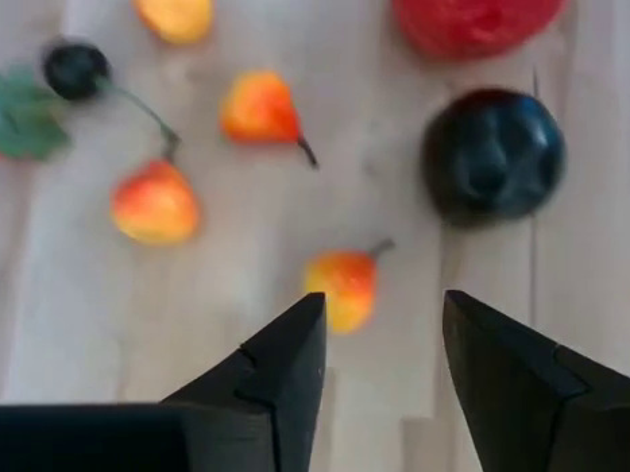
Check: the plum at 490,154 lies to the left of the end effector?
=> no
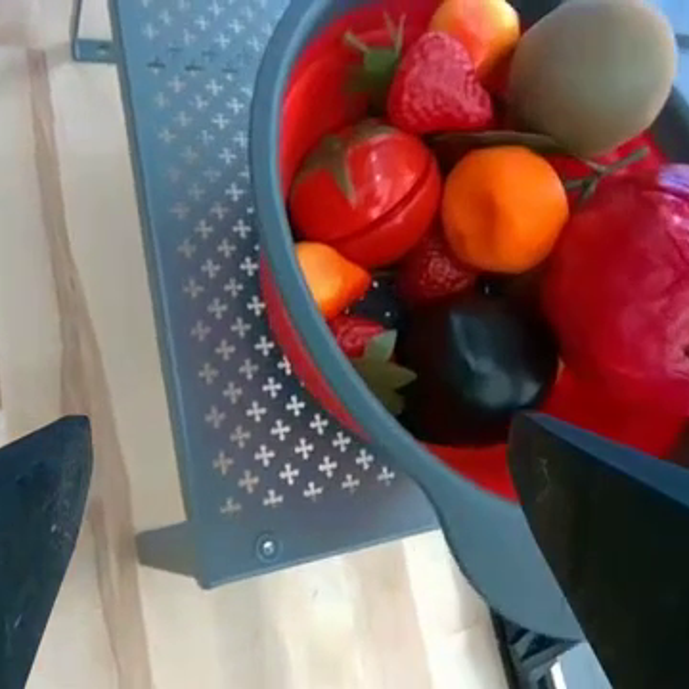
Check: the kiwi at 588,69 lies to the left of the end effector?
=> no
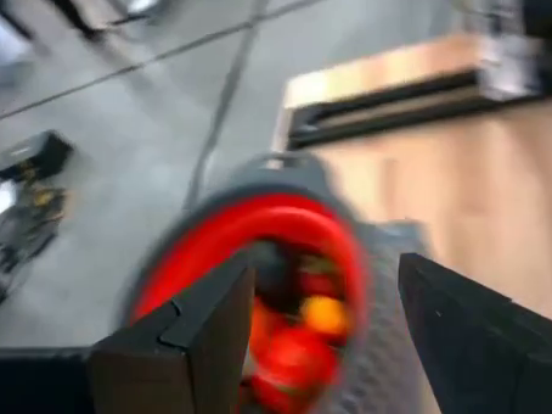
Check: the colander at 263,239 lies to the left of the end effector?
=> yes
